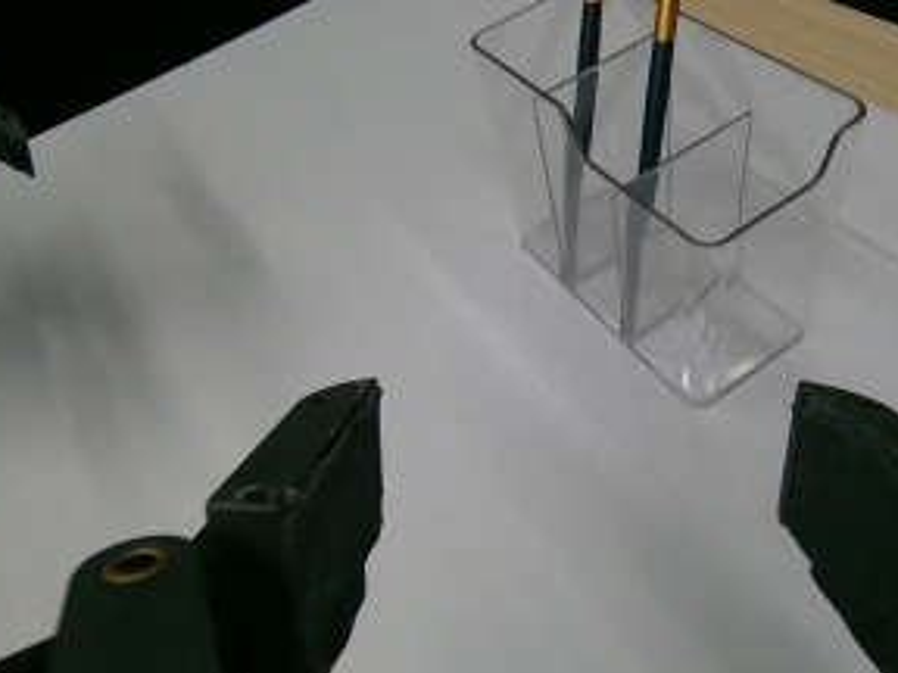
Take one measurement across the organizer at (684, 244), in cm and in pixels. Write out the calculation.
Actual size ≈ 13.7 cm
Opposite edges: (489, 113), (817, 272)
Size in pixels = √((817 − 489)² + (272 − 113)²) = 365 px
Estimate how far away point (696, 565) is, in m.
0.22
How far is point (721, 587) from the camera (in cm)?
21.8
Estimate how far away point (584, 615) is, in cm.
22.1
